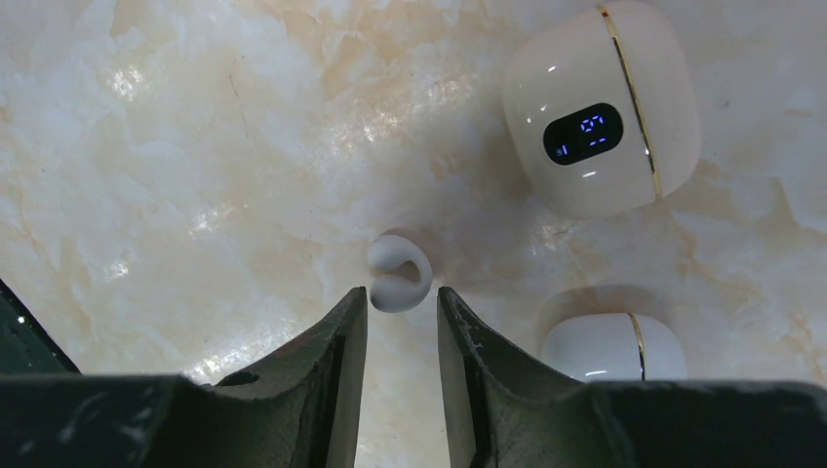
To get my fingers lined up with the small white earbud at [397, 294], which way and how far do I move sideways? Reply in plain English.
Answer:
It's 0.2 cm left.
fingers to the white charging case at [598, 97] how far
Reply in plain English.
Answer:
The gap is 8.7 cm.
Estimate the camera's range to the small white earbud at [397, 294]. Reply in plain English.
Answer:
15.5 cm.
